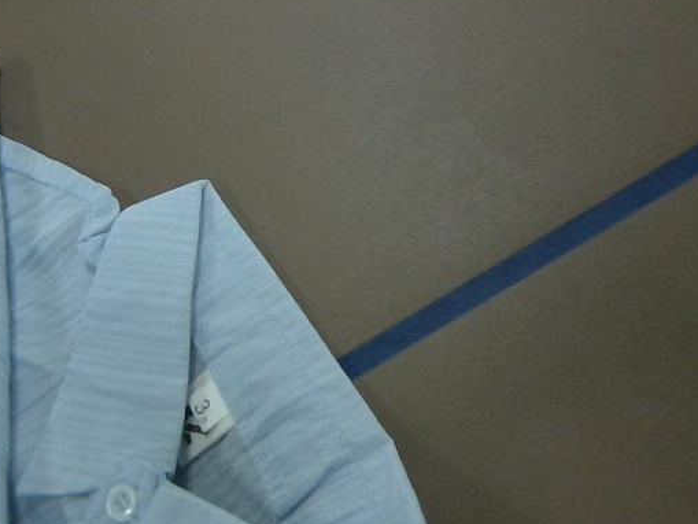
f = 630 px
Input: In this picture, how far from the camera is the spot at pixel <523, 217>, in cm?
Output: Its depth is about 23.3 centimeters.
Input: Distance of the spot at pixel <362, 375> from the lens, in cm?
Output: 22.0 centimeters, roughly.
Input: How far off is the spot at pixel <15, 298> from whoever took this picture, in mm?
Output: It's 269 millimeters away.
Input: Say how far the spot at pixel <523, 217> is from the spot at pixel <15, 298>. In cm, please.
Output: Best guess: 21.2 centimeters.
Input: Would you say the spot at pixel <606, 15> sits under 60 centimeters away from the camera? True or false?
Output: true
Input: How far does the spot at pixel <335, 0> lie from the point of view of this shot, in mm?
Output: 308 millimeters or so.
